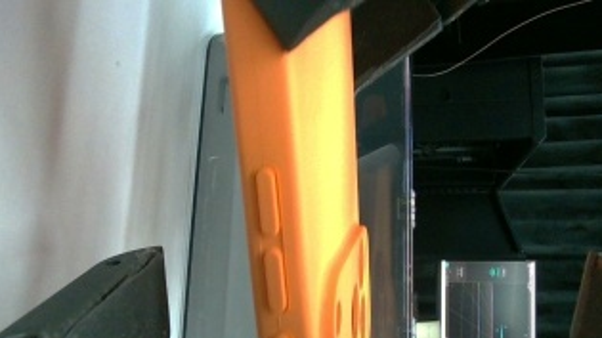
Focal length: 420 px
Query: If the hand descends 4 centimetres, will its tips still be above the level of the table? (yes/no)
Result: Yes
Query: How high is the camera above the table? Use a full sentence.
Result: The lens's height over the table is 10.2 centimetres.
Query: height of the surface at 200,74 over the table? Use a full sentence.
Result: Relative to the table, the height of the surface at 200,74 is 0.0 centimetres.
